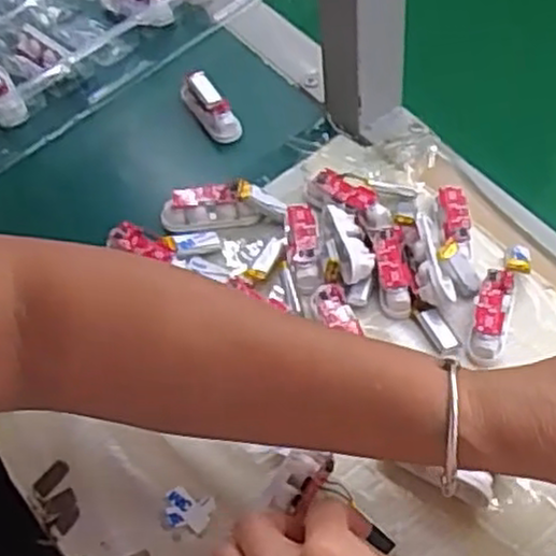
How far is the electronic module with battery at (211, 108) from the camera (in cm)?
55.3
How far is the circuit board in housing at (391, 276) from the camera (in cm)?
47.5
